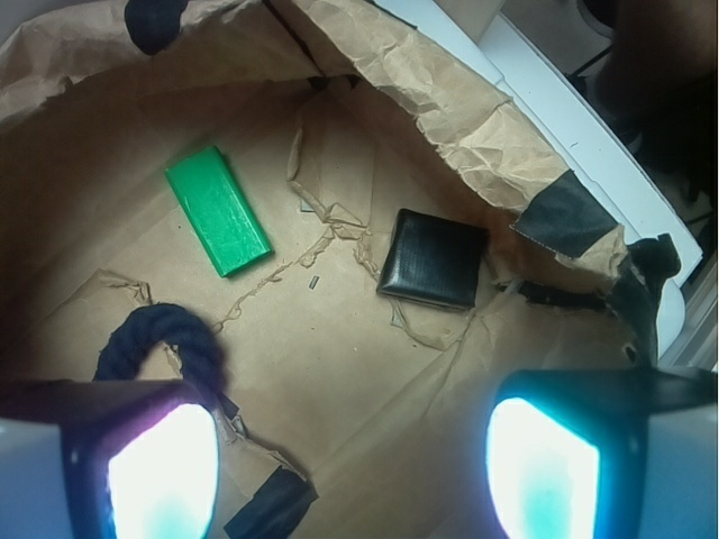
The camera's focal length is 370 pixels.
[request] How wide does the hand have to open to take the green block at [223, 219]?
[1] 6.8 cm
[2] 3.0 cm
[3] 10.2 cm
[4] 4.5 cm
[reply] 2
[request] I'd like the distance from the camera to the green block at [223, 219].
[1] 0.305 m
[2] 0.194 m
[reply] 2
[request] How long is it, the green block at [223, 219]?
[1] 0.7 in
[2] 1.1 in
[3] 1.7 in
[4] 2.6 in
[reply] 4
